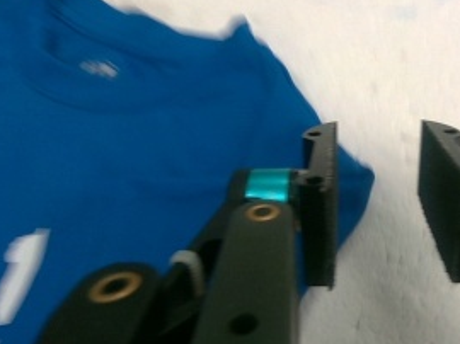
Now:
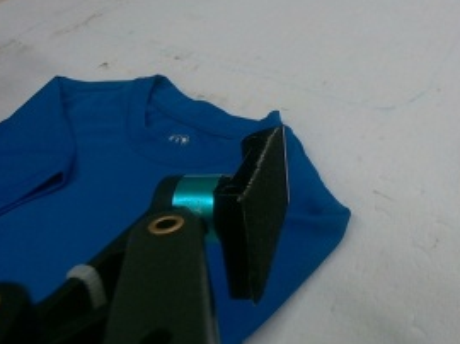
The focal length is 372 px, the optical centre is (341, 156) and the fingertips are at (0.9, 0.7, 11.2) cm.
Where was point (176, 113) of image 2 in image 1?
[95, 31]
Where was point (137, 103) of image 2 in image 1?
[35, 20]
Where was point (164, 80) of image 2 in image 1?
out of view
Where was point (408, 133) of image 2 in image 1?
[441, 48]
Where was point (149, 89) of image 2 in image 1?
out of view
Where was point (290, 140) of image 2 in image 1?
[271, 66]
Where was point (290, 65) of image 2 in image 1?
out of view
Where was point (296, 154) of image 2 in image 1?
[281, 86]
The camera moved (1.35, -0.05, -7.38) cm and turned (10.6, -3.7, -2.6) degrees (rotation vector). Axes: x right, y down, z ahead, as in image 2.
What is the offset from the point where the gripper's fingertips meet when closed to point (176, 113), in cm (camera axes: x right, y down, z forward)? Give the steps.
Same point in image 1: (95, 31)
Lens distortion: small
Corrected for the turn = (95, 31) rotated by (-10.6, 3.7, 2.6) degrees = (142, 98)
Parallax in x = 142 - 176 = -34 px
Pixels from centre = 142 - 341 = -199 px
Depth = (focal length * move right - pixels from centre * move ahead) / parallax = (372 * 1.35 - (-199) * (-7.38)) / (-34) = (502.2 - 1468.62) / (-34) = -966.42 / (-34) = 28.4 cm
Right of the camera ~ -12.8 cm
Down from the camera ~ -3.3 cm
From the fingertips = (right, down, depth) - fingertips = (-12.8, -3.3, 28.4) - (0.9, 0.7, 11.2) = (-13.7, -4.0, 17.2) cm
Between the fingers? no
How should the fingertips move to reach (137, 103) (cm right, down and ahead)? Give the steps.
Same point in image 1: (35, 20)
Lens distortion: small
Corrected for the turn = (35, 20) rotated by (-10.6, 3.7, 2.6) degrees = (91, 87)
Parallax in x = 91 - 137 = -46 px
Pixels from centre = 91 - 341 = -250 px
Depth = (focal length * move right - pixels from centre * move ahead) / parallax = (372 * 1.35 - (-250) * (-7.38)) / (-46) = (502.2 - 1845) / (-46) = -1342.8 / (-46) = 29.2 cm
Right of the camera ~ -16.3 cm
Down from the camera ~ -4.2 cm
From the fingertips = (right, down, depth) - fingertips = (-16.3, -4.2, 29.2) - (0.9, 0.7, 11.2) = (-17.2, -4.9, 18.0) cm
Between the fingers? no
